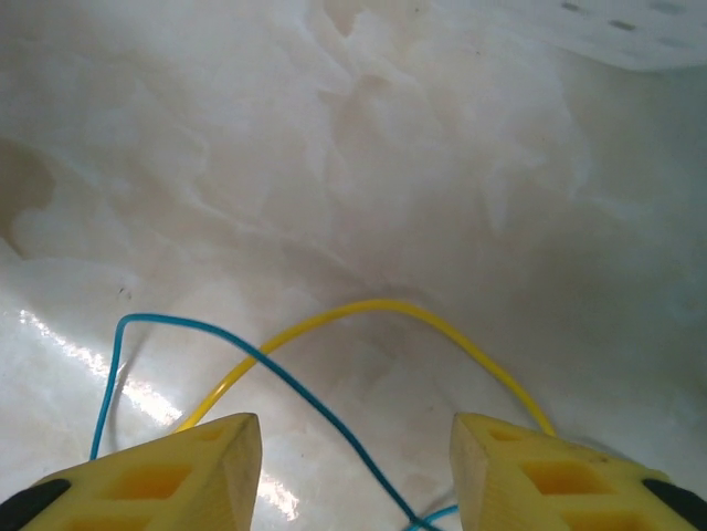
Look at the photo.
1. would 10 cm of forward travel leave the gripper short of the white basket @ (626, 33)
No.
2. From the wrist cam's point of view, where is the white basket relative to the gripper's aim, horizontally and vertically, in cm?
The offset is 7.6 cm to the right and 8.0 cm up.
